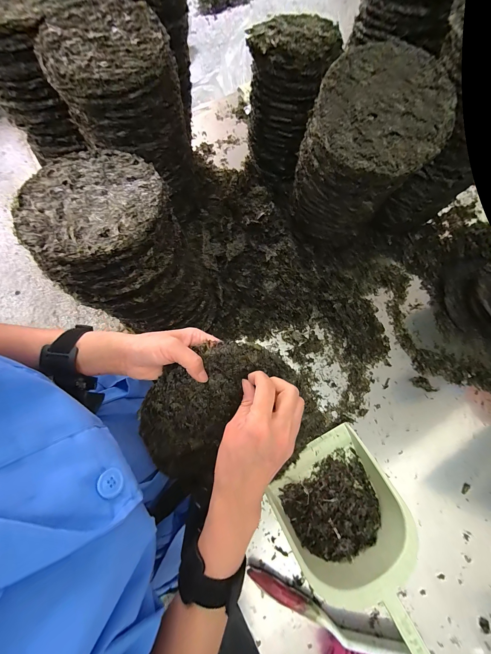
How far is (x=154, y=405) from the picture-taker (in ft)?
0.928

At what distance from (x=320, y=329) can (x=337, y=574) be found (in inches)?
18.28

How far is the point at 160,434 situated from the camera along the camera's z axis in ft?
0.946

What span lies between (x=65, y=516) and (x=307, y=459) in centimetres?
45.8

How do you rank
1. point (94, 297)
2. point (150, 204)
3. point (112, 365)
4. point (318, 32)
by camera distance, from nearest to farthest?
point (112, 365) → point (150, 204) → point (94, 297) → point (318, 32)

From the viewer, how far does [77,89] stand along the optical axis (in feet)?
1.206

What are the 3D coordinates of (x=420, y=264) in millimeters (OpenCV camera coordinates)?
(472, -169, 654)

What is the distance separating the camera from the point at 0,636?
0.117m

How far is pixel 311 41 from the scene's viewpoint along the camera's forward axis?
50.7cm

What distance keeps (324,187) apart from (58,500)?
21.53 inches

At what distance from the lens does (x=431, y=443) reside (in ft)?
1.743

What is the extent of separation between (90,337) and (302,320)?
0.467 m

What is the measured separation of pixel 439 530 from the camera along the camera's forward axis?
48.6 cm

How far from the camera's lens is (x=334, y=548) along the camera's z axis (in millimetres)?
449

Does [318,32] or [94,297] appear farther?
[318,32]

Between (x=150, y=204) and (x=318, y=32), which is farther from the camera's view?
(x=318, y=32)

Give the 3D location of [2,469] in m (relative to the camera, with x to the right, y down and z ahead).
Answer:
(-0.148, 0.087, 0.148)

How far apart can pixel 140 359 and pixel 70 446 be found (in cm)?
9.8

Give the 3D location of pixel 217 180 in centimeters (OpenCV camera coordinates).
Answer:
(-8.8, -46.2, 76.4)

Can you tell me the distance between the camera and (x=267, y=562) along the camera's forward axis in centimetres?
47.0

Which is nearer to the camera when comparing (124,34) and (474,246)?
(124,34)

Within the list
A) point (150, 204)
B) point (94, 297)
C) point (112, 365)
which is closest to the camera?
point (112, 365)

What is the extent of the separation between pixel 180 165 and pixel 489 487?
96.5 centimetres
